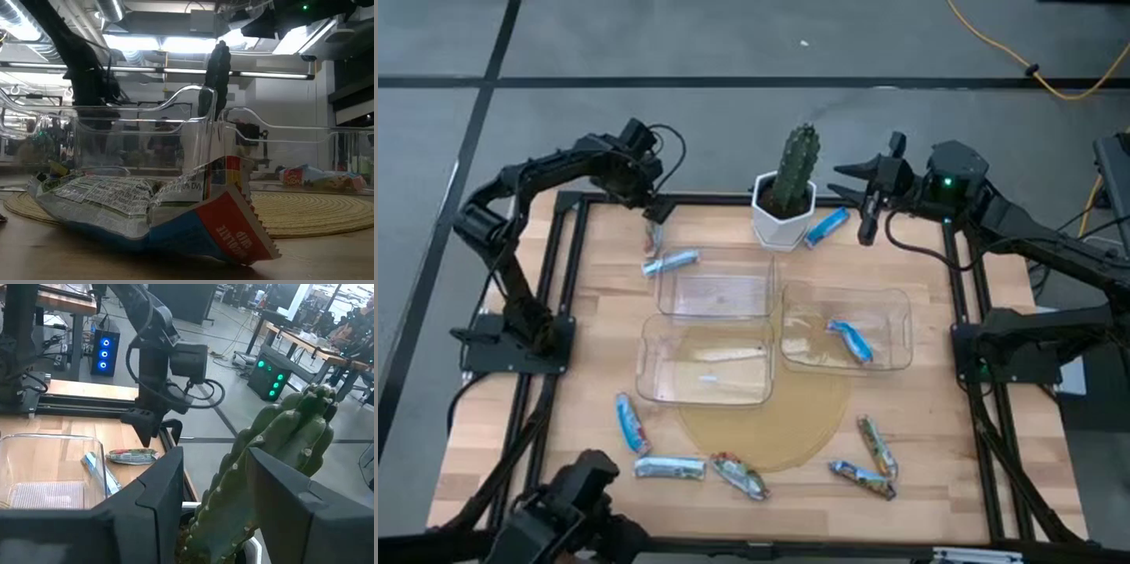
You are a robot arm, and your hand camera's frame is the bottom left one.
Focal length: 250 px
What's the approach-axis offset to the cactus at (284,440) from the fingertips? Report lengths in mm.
Around 58 mm to go.
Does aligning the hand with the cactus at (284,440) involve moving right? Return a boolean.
true
